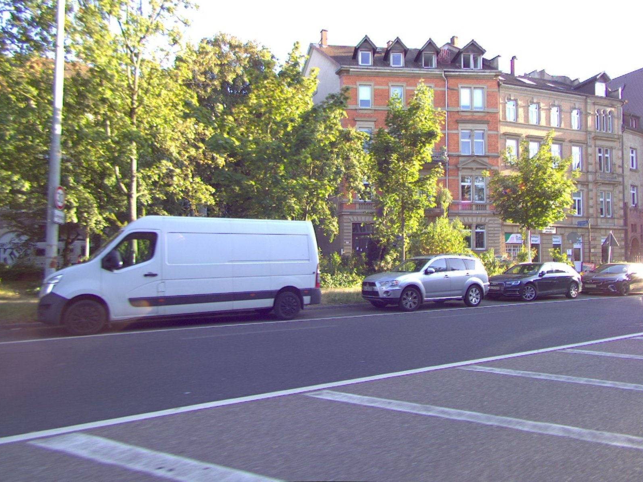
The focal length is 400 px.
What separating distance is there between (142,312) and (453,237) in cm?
1668

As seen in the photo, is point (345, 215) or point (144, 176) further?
point (345, 215)

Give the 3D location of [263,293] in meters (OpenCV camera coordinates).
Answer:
(-1.40, 1.21, 9.52)

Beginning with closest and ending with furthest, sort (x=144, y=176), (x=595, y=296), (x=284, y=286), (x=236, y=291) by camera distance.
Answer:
(x=236, y=291) → (x=284, y=286) → (x=595, y=296) → (x=144, y=176)

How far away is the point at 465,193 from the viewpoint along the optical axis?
35.2 m

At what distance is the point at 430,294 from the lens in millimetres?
12103

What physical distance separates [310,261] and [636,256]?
40569 mm

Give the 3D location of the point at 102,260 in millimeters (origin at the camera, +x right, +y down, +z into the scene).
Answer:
(-4415, 382, 8090)

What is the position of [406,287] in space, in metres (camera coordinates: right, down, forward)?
(2.53, 1.32, 11.67)

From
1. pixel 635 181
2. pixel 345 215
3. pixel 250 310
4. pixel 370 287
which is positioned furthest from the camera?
pixel 635 181

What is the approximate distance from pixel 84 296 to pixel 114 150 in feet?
21.7

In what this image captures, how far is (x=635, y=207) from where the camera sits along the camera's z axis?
3761 centimetres

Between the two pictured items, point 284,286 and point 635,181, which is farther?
point 635,181

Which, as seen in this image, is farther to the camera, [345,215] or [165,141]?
[345,215]

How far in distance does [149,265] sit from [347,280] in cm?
1078

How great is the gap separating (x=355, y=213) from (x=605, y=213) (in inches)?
932

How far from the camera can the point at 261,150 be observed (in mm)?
11368

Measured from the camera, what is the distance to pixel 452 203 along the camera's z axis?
32.5 m

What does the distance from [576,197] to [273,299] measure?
117ft

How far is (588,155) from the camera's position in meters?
35.5

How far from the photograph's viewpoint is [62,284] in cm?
776

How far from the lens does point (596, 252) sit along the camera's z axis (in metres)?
35.1

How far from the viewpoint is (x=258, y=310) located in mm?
11217
